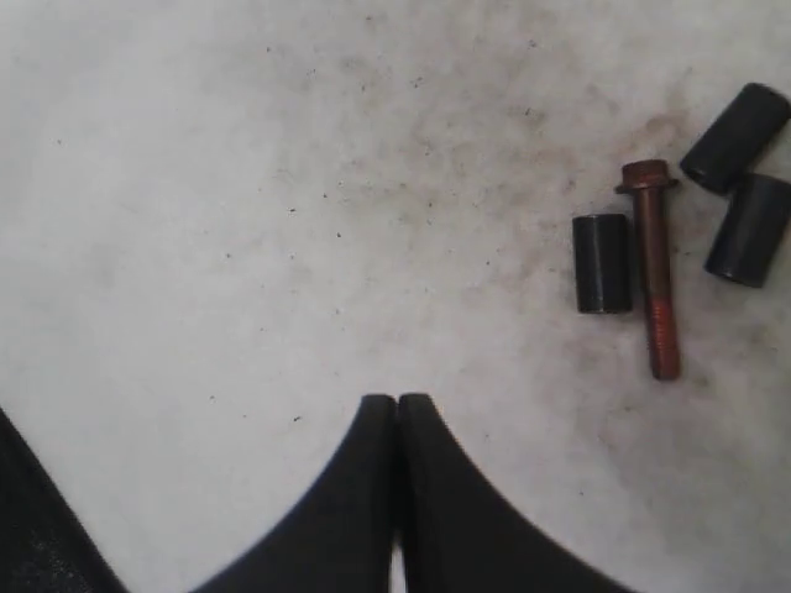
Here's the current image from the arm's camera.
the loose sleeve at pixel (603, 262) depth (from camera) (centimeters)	21
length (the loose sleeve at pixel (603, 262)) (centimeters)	3
